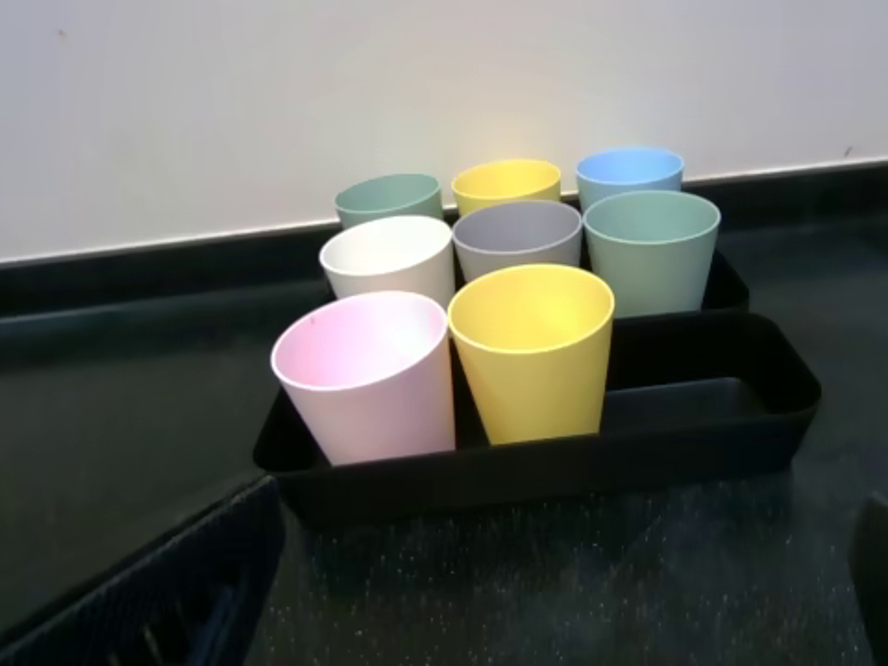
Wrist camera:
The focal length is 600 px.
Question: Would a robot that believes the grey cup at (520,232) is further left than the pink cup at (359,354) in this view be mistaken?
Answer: yes

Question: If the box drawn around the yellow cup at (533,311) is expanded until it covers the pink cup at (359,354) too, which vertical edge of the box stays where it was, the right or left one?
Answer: right

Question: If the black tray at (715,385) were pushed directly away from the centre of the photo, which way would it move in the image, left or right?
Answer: right

